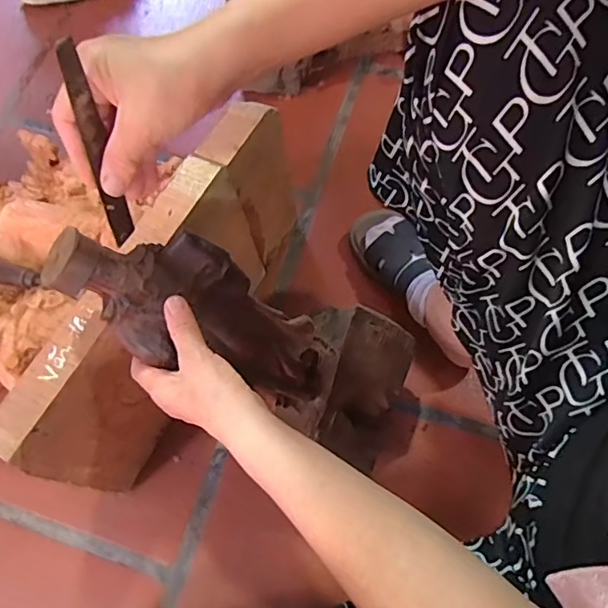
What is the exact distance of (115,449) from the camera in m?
0.528

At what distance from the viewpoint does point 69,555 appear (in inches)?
22.96

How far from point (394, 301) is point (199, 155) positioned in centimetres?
30.2

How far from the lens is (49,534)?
1.942 feet

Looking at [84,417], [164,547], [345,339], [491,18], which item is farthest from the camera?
[164,547]

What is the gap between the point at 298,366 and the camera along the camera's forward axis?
476 mm

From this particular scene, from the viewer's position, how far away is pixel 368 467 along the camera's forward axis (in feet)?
1.669

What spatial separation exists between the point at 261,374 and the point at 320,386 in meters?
0.063

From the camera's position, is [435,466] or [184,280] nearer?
[184,280]

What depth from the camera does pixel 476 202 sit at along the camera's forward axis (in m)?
0.334

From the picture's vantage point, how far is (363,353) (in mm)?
516

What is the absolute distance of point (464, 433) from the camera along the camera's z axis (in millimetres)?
627

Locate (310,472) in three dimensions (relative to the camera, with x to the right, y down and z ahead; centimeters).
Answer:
(0.4, 11.2, 34.3)

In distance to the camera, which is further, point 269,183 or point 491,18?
point 269,183

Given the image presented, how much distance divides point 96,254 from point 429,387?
0.428m

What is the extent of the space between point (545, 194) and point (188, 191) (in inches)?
12.37

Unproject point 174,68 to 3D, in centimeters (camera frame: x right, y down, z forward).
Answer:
(-7.1, -13.0, 28.5)

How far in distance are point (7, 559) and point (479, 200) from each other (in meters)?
0.622

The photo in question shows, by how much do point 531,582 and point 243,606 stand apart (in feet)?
1.072

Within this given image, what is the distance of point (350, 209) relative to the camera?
2.367 ft

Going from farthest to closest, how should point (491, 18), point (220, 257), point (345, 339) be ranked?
point (345, 339)
point (220, 257)
point (491, 18)

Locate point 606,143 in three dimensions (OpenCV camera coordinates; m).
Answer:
(0.171, -0.090, 0.291)

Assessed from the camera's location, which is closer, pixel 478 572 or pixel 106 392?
pixel 478 572
